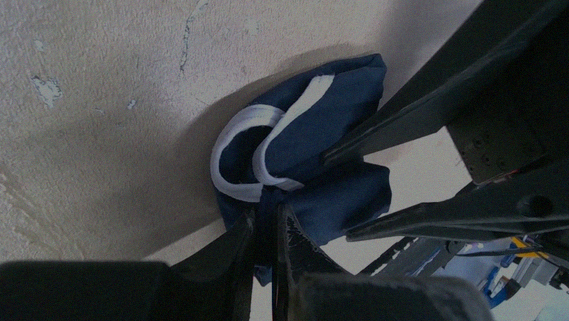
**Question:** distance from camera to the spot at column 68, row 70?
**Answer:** It's roughly 8.9 cm from the lens.

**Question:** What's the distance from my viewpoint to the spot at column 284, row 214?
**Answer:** The depth is 12.8 cm.

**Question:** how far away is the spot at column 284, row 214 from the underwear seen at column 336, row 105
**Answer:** They're about 5.9 cm apart.

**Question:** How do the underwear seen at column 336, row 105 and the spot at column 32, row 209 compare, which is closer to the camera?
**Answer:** Going with the spot at column 32, row 209.

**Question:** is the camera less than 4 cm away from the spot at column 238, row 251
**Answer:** No

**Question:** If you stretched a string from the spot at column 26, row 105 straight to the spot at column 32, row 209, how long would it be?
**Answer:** 3.5 cm

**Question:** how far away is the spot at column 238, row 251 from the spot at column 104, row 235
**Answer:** Straight line: 6.4 cm.

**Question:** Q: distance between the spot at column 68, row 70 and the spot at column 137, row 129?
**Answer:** approx 2.7 cm

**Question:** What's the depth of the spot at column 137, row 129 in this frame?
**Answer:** Roughly 10.8 cm from the viewpoint.

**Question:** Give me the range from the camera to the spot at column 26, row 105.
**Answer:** Roughly 8.7 cm.

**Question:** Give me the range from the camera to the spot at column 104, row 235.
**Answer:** Estimated at 11.8 cm.

